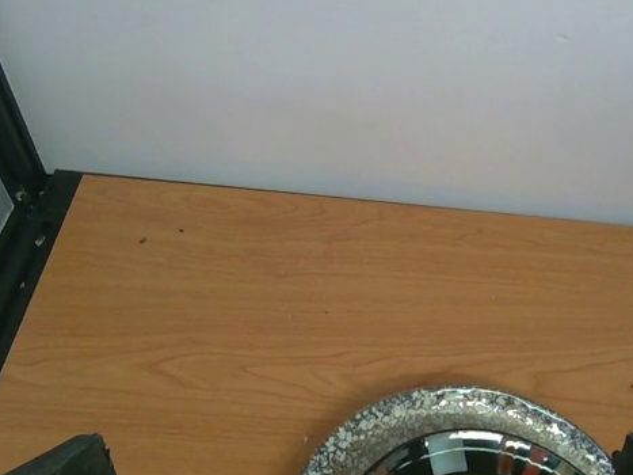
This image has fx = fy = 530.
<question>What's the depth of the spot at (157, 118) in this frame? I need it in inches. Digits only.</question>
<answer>19.7</answer>
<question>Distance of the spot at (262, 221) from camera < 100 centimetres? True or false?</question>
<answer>true</answer>
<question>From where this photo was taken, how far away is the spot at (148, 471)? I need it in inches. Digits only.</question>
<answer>14.0</answer>
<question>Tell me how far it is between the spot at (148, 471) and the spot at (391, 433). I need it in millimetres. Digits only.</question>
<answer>169</answer>
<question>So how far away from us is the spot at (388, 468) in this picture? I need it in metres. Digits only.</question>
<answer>0.340</answer>
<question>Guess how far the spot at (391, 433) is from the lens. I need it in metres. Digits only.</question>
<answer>0.371</answer>
